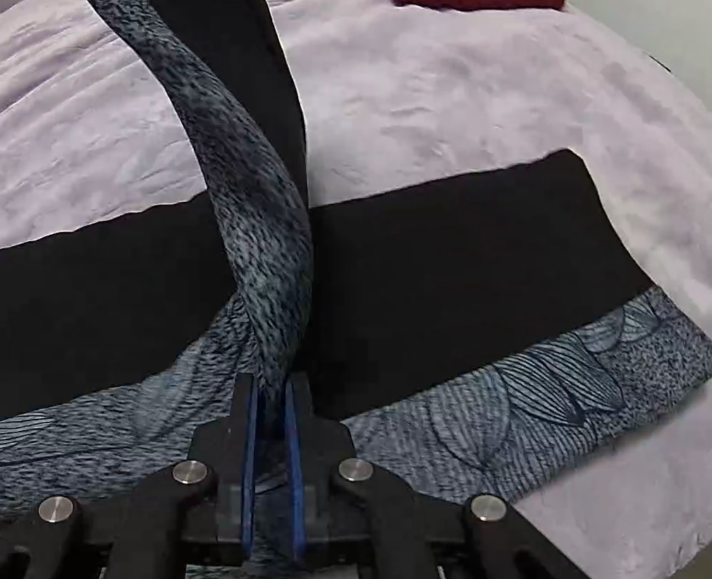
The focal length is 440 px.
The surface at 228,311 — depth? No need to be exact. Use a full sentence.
Relative to the camera, the surface at 228,311 sits at a depth of 15 centimetres.
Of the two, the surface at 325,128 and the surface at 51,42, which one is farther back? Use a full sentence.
When the surface at 325,128 and the surface at 51,42 are compared by camera distance, the farther is the surface at 51,42.
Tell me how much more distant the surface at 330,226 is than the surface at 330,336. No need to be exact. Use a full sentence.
Along the optical axis, the surface at 330,226 lies beyond the surface at 330,336 by 3 centimetres.
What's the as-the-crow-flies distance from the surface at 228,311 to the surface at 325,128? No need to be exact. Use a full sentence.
The distance separating the surface at 228,311 and the surface at 325,128 is roughly 13 centimetres.
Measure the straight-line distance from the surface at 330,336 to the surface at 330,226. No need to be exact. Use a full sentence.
In the real scene, the surface at 330,336 and the surface at 330,226 are separated by 5 centimetres, point to point.
